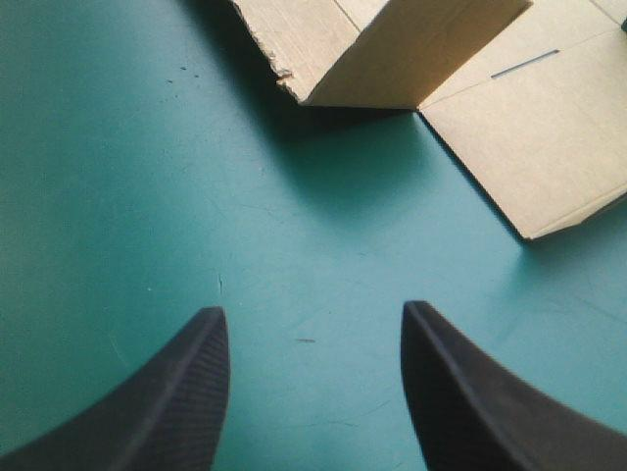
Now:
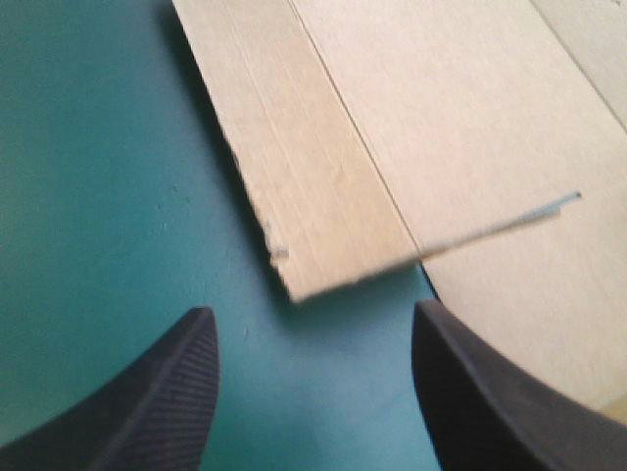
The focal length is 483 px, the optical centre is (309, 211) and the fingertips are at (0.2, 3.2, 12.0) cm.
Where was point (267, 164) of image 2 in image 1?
[267, 17]
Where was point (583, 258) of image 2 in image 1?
[567, 95]
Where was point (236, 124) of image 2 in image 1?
out of view
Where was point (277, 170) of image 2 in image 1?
[276, 22]
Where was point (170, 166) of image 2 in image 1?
[162, 54]
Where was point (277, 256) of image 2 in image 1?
[284, 76]
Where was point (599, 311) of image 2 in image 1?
[588, 133]
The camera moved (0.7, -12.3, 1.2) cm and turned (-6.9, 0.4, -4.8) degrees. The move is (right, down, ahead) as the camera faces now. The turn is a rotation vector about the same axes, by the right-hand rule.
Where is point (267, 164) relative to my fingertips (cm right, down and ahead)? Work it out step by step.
In image 1: (267, 17)
Lens distortion: small
Corrected for the turn = (267, 17) rotated by (6.9, -0.4, 4.8) degrees = (281, -58)
Disparity in y = -58 - 164 = -222 px
Pixels from centre = -58 - 211 = -269 px
Depth = (focal length * move down - pixels from centre * move ahead) / disparity = (483 * (-12.3) - (-269) * 1.2) / (-222) = (-5940.9 - (-322.8)) / (-222) = -5618.1 / (-222) = 25.3 cm
Right of the camera = (x - centre x) * depth / focal length = (267 - 309) * 25.3 / 483 = -2.2 cm
Down from the camera = (y - centre y) * depth / focal length = (164 - 211) * 25.3 / 483 = -2.5 cm
From the fingertips = (right, down, depth) - fingertips = (-2.2, -2.5, 25.3) - (0.2, 3.2, 12.0) = (-2.4, -5.7, 13.3) cm
Is that point where the fingertips would close? no
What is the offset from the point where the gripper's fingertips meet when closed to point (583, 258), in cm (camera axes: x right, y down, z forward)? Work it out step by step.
In image 1: (567, 95)
Lens distortion: small
Corrected for the turn = (567, 95) rotated by (6.9, -0.4, 4.8) degrees = (583, 55)
Disparity in y = 55 - 258 = -203 px
Pixels from centre = 55 - 211 = -156 px
Depth = (focal length * move down - pixels from centre * move ahead) / disparity = (483 * (-12.3) - (-156) * 1.2) / (-203) = (-5940.9 - (-187.2)) / (-203) = -5753.7 / (-203) = 28.3 cm
Right of the camera: about 15.8 cm
Down from the camera: about 2.7 cm
From the fingertips = (right, down, depth) - fingertips = (15.8, 2.7, 28.3) - (0.2, 3.2, 12.0) = (15.6, -0.5, 16.3) cm
Is that point where the fingertips would close? no
